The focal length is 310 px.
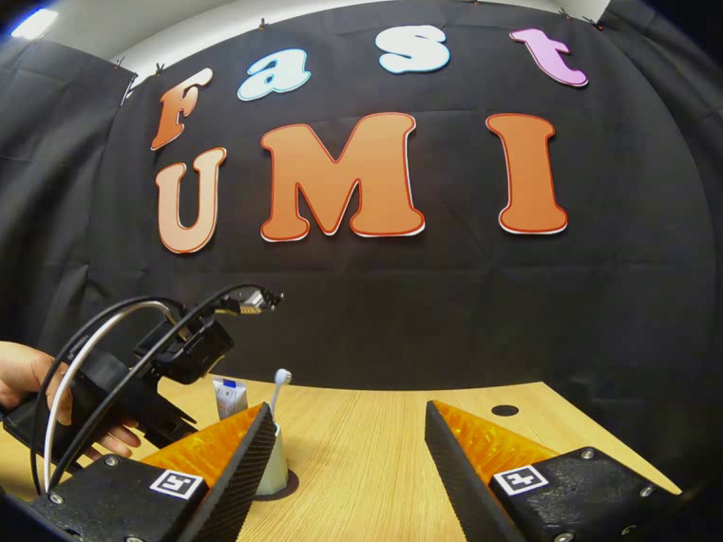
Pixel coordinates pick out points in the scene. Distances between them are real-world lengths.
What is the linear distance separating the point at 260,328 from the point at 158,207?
1.689 ft

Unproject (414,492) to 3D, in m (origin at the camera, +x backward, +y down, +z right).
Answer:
(-0.258, 0.284, 0.065)

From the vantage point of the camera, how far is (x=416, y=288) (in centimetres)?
58.2

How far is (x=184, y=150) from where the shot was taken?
71.3 centimetres

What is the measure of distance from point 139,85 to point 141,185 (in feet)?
1.990

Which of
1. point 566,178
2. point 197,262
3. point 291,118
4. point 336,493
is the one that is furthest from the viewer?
point 197,262

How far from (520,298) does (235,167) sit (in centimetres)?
71.1

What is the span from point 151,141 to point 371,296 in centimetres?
89.5

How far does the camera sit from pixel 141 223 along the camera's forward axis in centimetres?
74.6

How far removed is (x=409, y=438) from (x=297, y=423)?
194 mm

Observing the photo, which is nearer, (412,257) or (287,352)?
(412,257)

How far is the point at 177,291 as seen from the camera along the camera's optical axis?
0.724 m

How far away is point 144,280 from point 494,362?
3.129 feet

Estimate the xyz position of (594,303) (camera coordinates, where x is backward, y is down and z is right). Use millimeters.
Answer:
(-490, 72, 477)

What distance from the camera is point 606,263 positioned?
1.558 ft

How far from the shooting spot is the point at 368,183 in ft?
1.903

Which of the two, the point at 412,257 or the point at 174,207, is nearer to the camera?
the point at 412,257

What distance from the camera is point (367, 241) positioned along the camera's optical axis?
0.594m

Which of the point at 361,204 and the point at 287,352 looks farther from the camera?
the point at 287,352

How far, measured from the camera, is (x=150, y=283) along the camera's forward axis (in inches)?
29.34

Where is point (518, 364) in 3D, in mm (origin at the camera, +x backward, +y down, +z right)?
(-549, 215, 326)

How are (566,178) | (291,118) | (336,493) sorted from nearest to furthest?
1. (336,493)
2. (566,178)
3. (291,118)

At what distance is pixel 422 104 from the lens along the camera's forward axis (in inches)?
21.77
